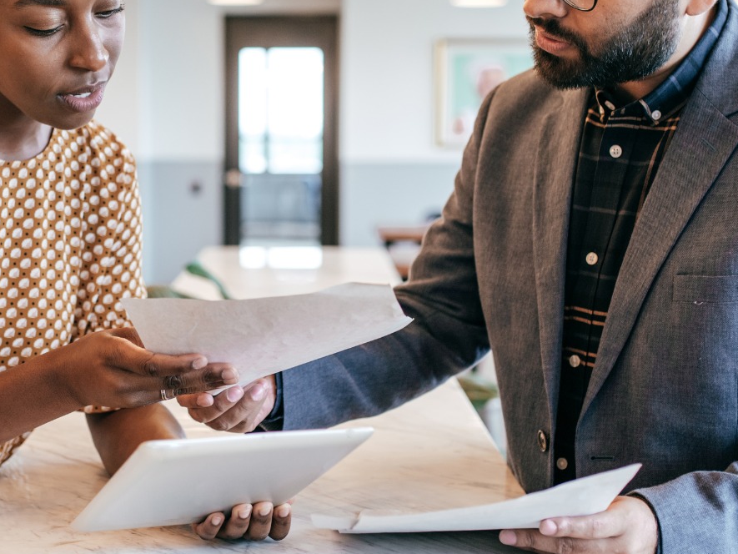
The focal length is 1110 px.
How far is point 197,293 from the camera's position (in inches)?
129

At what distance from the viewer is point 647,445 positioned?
1305 mm

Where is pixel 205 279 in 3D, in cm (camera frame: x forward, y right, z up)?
(361, -54, -1)

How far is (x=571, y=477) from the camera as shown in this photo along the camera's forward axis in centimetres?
142

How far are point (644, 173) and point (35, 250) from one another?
2.53 ft

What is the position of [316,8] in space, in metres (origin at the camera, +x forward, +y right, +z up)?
(10.37, -0.50, 2.52)

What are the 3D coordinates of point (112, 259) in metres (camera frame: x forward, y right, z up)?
(1.49, -0.35, 0.02)

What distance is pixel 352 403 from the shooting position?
1.52 m

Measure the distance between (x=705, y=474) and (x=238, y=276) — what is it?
3.04 metres

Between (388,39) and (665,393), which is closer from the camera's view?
(665,393)

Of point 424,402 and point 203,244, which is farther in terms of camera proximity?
point 203,244

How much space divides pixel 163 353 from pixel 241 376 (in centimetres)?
9

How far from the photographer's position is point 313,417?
148 centimetres

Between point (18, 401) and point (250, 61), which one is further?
point (250, 61)

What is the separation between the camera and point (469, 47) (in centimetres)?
1005

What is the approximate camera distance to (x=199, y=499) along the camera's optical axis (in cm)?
113

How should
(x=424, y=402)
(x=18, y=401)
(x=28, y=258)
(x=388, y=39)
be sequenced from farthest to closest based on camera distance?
(x=388, y=39) > (x=424, y=402) > (x=28, y=258) > (x=18, y=401)

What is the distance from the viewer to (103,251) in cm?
149

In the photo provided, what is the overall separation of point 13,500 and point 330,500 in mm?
382

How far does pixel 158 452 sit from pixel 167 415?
18.5 inches

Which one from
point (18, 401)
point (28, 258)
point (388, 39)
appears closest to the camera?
point (18, 401)

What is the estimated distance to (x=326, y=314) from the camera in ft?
3.57

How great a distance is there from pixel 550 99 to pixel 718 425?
1.70 feet
